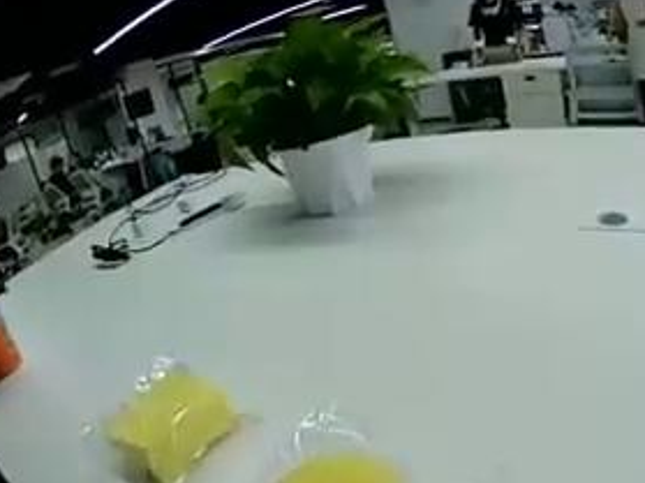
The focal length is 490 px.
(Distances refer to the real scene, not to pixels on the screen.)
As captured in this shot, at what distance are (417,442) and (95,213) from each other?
619.6 centimetres

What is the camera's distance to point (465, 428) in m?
0.301

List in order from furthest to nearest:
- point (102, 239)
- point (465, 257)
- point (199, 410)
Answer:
point (102, 239) → point (465, 257) → point (199, 410)

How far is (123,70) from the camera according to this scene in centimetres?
605.8

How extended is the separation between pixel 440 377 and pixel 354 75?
0.521 meters

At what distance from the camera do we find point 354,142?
2.557 feet

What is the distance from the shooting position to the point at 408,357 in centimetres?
39.8

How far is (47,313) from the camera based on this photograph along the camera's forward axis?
0.866 meters

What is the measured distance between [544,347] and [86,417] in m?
0.462

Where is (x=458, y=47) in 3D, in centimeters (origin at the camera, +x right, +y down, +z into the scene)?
(152.8, -236.4, 532.1)

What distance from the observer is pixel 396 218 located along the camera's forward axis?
71.5 centimetres

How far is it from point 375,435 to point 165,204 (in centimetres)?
126.7

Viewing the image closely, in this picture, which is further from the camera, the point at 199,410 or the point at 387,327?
the point at 387,327

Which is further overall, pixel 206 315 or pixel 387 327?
pixel 206 315

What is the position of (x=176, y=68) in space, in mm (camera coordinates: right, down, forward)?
(-1942, -2345, 6004)

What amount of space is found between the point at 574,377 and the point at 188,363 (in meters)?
0.380

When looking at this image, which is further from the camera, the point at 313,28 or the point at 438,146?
the point at 438,146

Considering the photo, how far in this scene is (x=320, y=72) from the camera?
2.352ft

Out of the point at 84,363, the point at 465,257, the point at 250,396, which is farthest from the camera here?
the point at 84,363

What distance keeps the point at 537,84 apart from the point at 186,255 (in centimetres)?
272.0

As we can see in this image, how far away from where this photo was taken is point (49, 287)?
1055mm

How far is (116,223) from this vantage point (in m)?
1.476

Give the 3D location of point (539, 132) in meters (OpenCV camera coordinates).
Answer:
(0.482, -0.264, 1.016)
